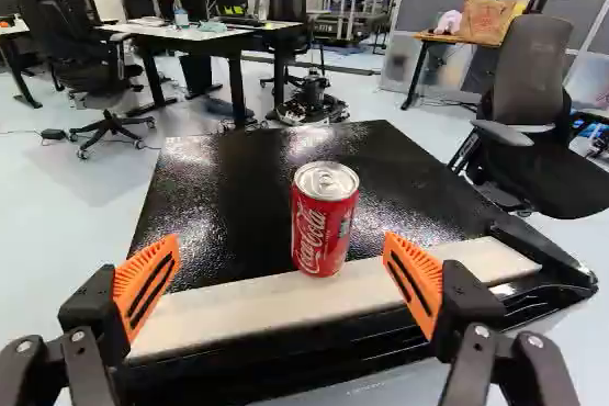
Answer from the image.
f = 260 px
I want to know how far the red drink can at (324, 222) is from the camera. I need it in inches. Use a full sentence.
The red drink can at (324, 222) is at a depth of 8.4 in.
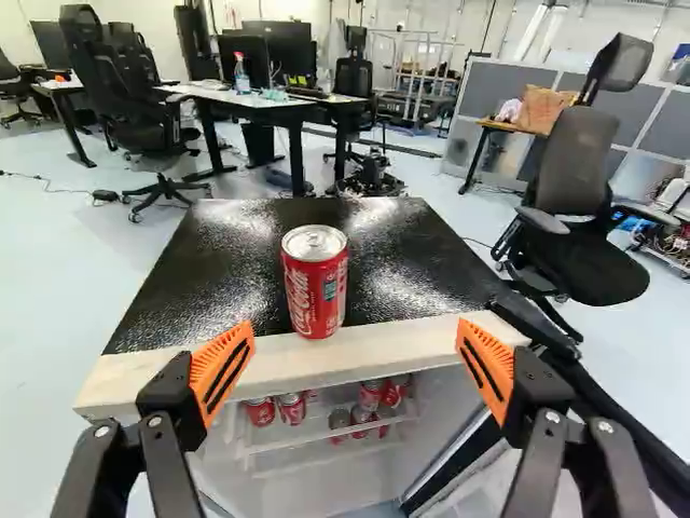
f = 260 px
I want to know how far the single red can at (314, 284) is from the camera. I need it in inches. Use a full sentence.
The single red can at (314, 284) is at a depth of 8.5 in.
